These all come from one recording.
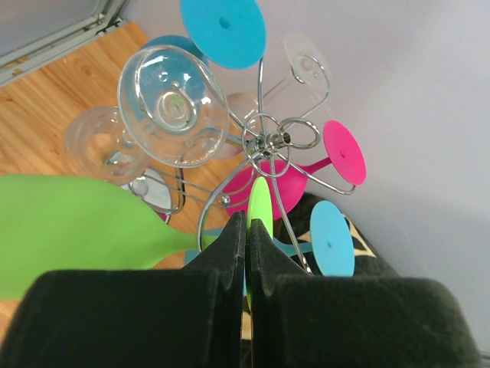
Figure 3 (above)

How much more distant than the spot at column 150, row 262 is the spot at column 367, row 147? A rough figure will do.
roughly 0.36 metres
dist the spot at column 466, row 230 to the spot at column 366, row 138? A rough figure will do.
roughly 0.27 metres
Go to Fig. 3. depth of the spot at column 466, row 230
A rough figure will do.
roughly 0.56 metres
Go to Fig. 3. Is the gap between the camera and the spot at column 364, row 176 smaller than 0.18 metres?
no
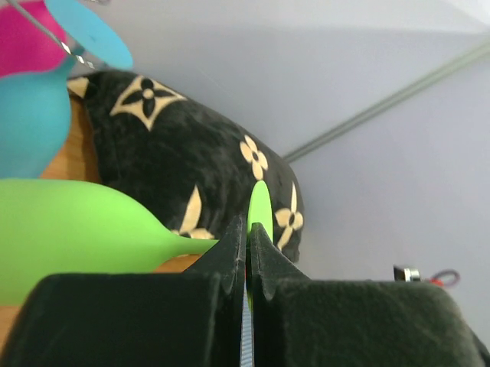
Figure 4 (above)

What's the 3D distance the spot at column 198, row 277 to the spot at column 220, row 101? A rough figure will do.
roughly 0.80 metres
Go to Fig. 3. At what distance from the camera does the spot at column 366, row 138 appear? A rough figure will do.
roughly 0.53 metres
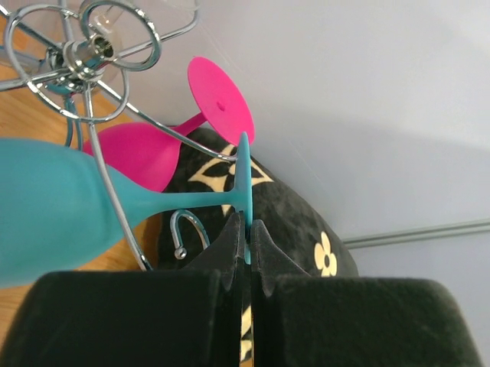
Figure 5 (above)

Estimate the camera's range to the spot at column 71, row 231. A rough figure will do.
roughly 0.14 metres
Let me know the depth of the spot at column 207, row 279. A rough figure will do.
roughly 0.04 metres
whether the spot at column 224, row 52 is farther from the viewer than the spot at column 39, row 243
yes
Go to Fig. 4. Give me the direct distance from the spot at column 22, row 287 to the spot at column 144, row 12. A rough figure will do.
roughly 0.55 metres
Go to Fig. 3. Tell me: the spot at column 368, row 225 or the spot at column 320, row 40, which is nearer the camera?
the spot at column 320, row 40
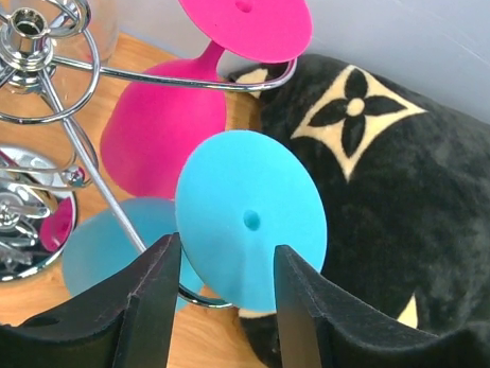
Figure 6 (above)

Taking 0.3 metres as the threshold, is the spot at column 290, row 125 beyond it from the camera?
yes
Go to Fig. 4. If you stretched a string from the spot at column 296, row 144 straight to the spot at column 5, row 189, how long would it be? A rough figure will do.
roughly 0.97 metres
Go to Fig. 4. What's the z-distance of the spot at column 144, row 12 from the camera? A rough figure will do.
roughly 0.55 metres
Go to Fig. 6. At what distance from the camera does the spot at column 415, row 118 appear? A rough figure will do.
roughly 0.48 metres
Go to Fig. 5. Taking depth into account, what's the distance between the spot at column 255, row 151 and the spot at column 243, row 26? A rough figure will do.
roughly 0.27 metres
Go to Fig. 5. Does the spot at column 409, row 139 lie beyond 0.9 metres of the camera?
no
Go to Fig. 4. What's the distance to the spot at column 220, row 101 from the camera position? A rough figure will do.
roughly 0.80 metres
